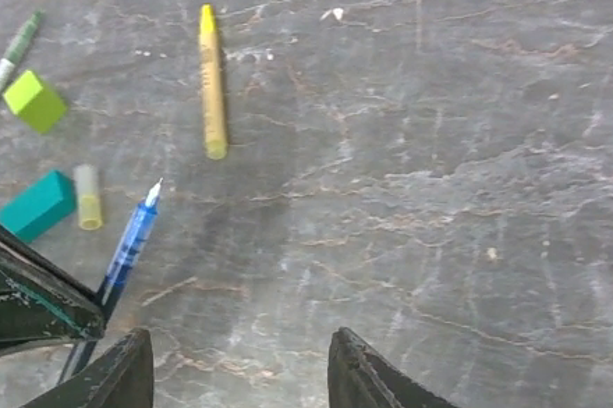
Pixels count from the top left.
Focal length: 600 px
To reach the teal block at column 42, row 206, which is stationary, would the blue pen at column 140, row 224 move closer to the camera or farther from the camera? Answer: farther
If the gripper's fingertips can travel only 20 cm, is the tan-yellow pen at column 211, row 41 within reach? Answer: no
Which horizontal direction does the teal block at column 42, row 206 take toward the tan-yellow pen at column 211, row 41 in this image, right or left? Answer: right
Vertically in the frame, which direction is the tan-yellow pen at column 211, row 41 from the teal block at column 42, row 206: down or up? Answer: up
Quick one: left or right to back the gripper off from the blue pen at column 140, row 224? Answer: right
